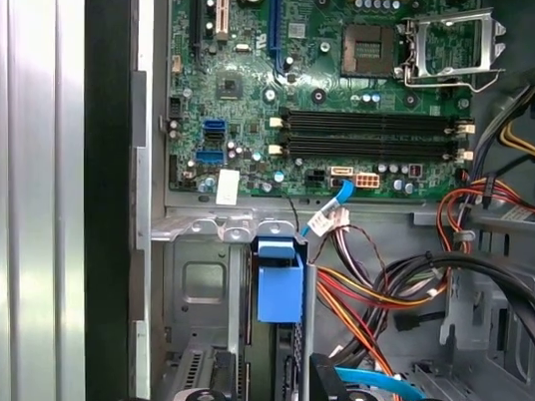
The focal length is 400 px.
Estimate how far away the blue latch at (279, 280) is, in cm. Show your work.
Real size ≈ 2.1 cm
Edges: (259, 280), (302, 280)
Size in pixels = 302 − 259 = 43 px
Depth = focal length × real size ÷ size in pixels = 400 × 2.1 ÷ 43 = 19.5 cm
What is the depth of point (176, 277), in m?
0.339
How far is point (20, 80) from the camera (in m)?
0.330
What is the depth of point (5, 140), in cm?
33.3
